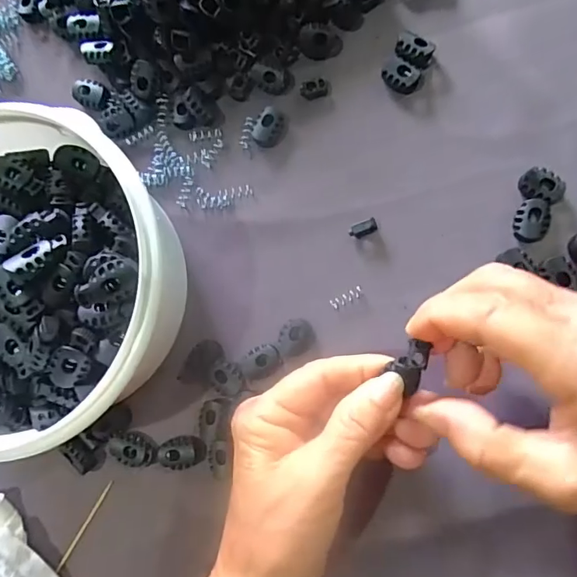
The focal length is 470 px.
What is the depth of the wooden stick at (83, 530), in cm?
27.4
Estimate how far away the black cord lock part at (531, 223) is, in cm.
24.8
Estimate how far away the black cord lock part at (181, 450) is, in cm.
26.3
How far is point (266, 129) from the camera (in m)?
0.272
